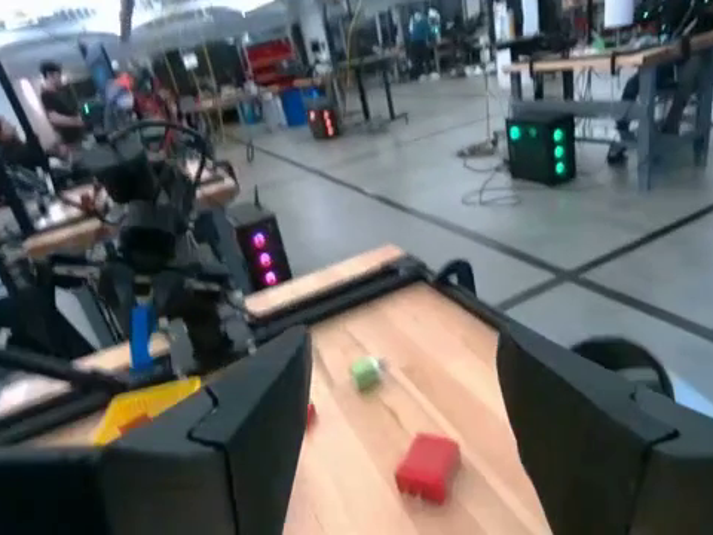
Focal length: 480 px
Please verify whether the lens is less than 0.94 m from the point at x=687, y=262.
nope
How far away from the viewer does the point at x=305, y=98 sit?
around 6.48 m
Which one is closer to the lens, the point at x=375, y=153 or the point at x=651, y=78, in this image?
the point at x=651, y=78
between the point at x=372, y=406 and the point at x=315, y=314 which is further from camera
the point at x=315, y=314
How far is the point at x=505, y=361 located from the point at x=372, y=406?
around 0.51 m
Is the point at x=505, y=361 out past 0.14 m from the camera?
nope
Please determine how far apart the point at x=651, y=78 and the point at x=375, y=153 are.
around 3.05 m
